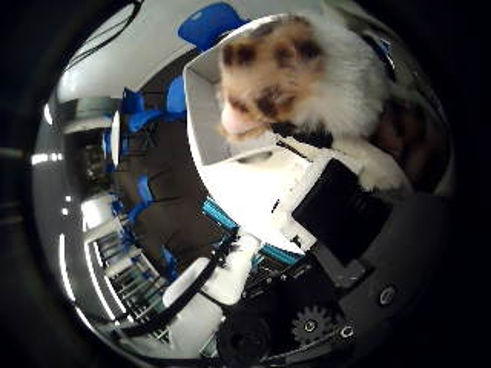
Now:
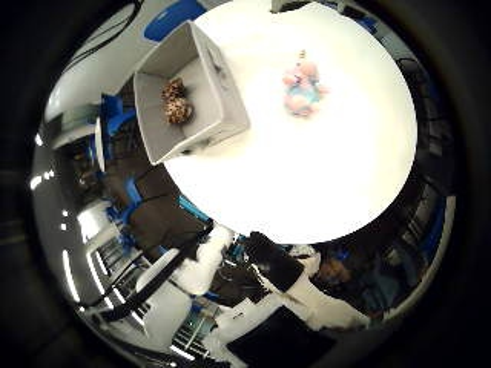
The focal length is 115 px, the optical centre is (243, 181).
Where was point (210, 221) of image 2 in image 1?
[234, 229]
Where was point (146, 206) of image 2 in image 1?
[157, 206]
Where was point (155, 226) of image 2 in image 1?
[161, 227]
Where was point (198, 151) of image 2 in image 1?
[258, 161]
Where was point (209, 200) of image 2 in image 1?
[243, 208]
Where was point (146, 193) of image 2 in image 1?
[157, 194]
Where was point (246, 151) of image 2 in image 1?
[291, 165]
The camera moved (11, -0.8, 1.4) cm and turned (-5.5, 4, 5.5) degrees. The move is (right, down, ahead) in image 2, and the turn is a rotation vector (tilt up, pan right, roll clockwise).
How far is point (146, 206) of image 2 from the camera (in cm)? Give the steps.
In image 1: (157, 206)
Lens distortion: too large to triangulate
Estimated depth ~ 231.4 cm
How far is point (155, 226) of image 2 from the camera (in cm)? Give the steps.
In image 1: (161, 227)
Lens distortion: too large to triangulate
Estimated depth ~ 248.1 cm
